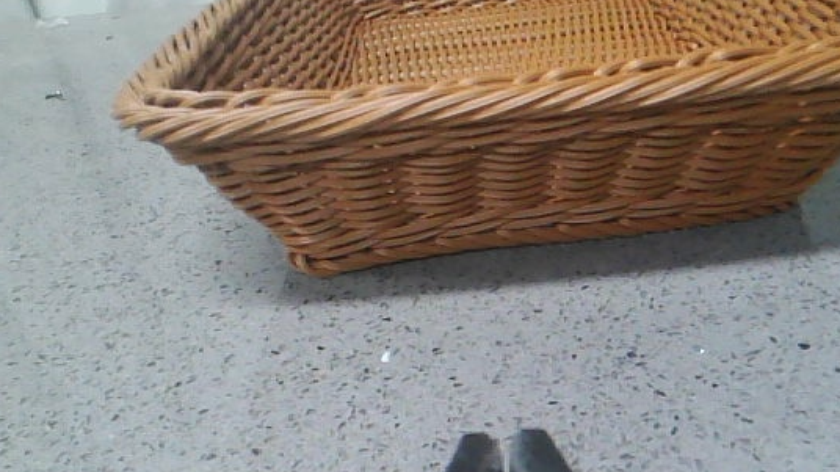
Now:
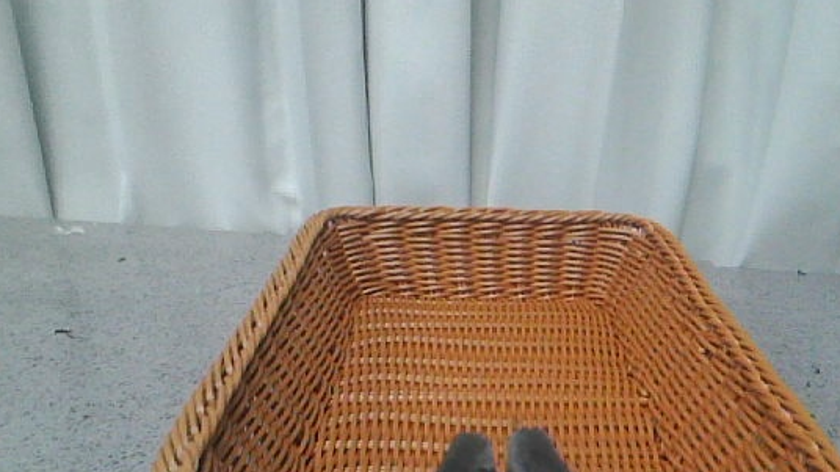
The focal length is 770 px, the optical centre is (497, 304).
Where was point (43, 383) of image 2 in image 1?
[36, 135]
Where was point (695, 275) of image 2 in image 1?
out of view
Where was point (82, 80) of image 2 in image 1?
out of view
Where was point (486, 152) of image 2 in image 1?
out of view
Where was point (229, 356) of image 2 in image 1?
[202, 18]
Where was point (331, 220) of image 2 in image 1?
out of view
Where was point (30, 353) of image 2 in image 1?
[22, 116]
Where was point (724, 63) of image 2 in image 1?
out of view
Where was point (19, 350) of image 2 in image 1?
[11, 116]
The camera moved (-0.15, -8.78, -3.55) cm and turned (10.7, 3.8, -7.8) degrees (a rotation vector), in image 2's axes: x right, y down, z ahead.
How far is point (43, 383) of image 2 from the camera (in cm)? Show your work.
Same point in image 1: (36, 135)
Lens distortion: small
Without the rotation = (36, 135) rotated by (-10.7, -3.8, 7.8) degrees = (-2, 213)
Shift in y = 213 − 383 = -170 px
Pixels from centre = 213 − 304 = -91 px
Depth = (focal length × move down − pixels from centre × move ahead) / shift = (770 × (-8.78) − (-91) × (-3.55)) / (-170) = (-6760.6 − 323.05) / (-170) = -7083.65 / (-170) = 41.7 cm
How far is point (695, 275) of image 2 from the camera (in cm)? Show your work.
Same point in image 1: out of view, so can't triangulate
Estimated depth ≈ 44.6 cm
